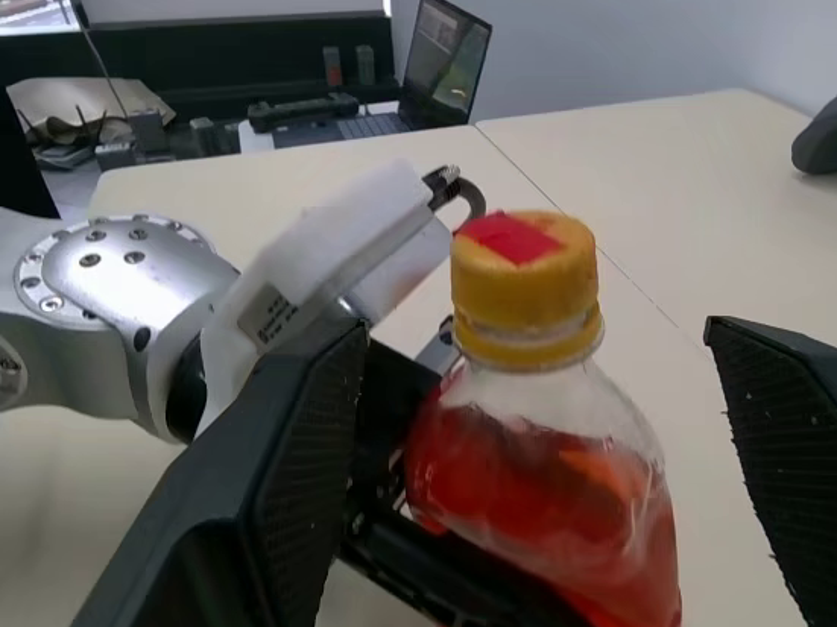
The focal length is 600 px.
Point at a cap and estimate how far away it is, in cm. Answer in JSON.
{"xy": [520, 284], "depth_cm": 10.0}
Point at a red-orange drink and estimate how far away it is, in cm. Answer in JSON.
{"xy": [547, 524], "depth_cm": 12.0}
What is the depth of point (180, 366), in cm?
17.7
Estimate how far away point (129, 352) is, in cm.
17.4
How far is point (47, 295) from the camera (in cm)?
17.5
